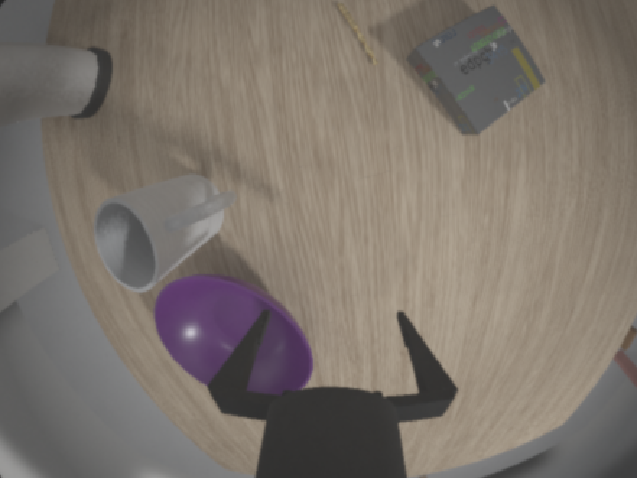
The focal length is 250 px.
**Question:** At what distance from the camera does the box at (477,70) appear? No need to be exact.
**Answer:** 5 inches

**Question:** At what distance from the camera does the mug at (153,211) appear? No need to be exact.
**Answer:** 5 inches

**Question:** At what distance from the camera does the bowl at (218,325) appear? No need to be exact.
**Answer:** 11 inches

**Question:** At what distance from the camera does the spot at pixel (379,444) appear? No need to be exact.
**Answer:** 2 inches

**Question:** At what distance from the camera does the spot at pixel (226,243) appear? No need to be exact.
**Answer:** 9 inches

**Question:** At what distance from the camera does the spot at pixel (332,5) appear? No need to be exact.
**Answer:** 6 inches

